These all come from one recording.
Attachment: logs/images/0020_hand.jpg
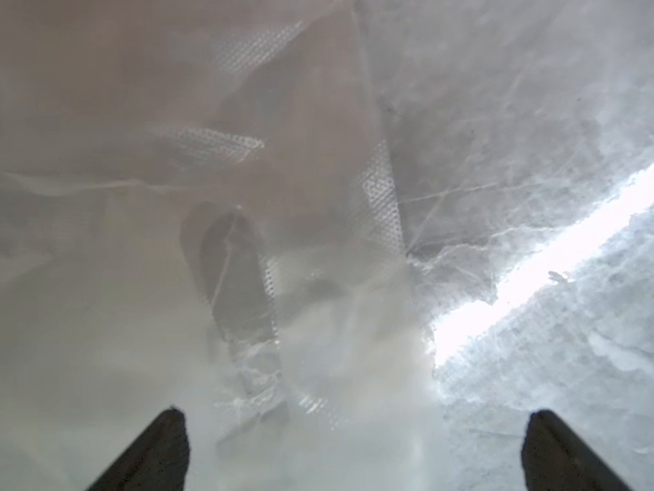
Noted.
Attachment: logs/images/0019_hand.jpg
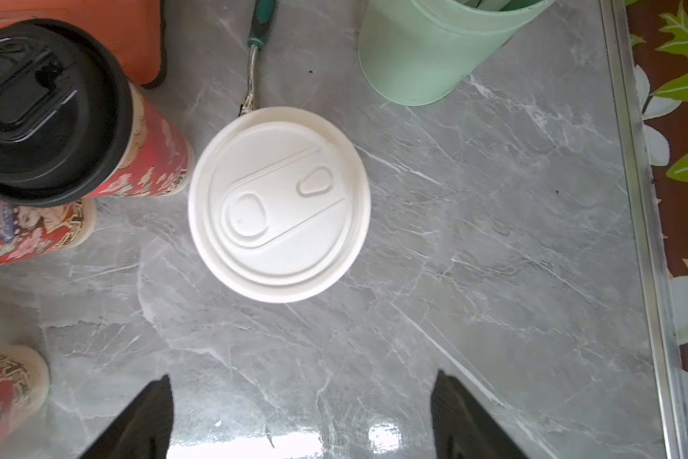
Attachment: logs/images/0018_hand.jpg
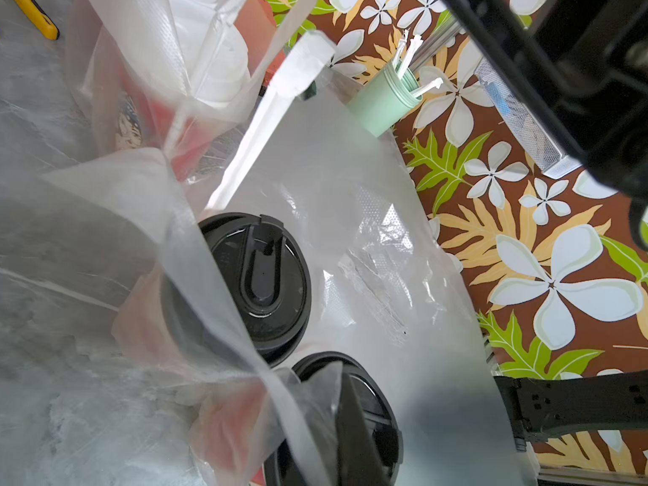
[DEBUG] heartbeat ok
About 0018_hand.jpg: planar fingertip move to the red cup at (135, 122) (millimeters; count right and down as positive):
-147, -59
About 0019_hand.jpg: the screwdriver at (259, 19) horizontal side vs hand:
left
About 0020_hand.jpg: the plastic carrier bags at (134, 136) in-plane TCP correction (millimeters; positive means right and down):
-80, -30
